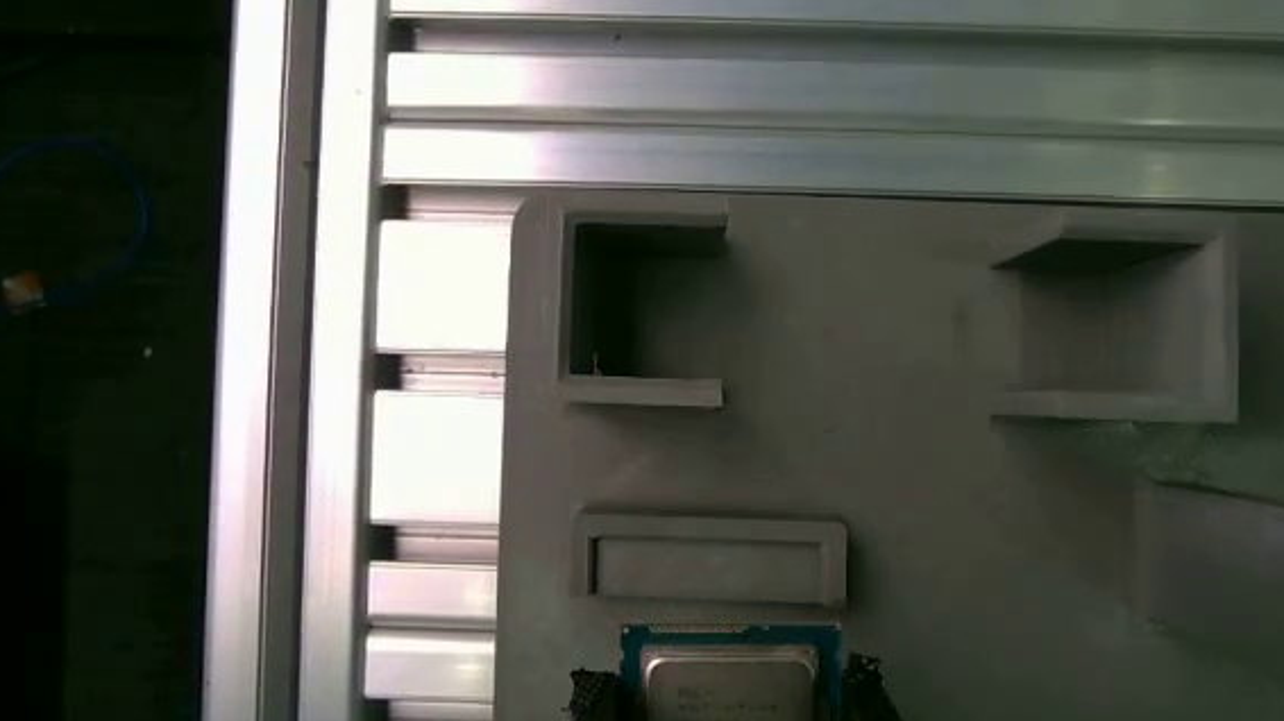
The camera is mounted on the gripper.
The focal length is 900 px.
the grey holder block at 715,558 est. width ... 0.7 inches
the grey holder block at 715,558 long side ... 2.3 inches
